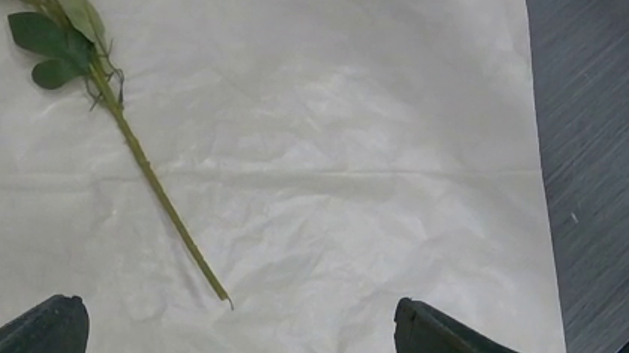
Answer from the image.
1. How far do I shift left or right to line up with the paper near (319, 32)? Round it.
right 0.06m
2. How far to go forward till I'm level with the paper near (319, 32)? Round it.
roughly 0.34m
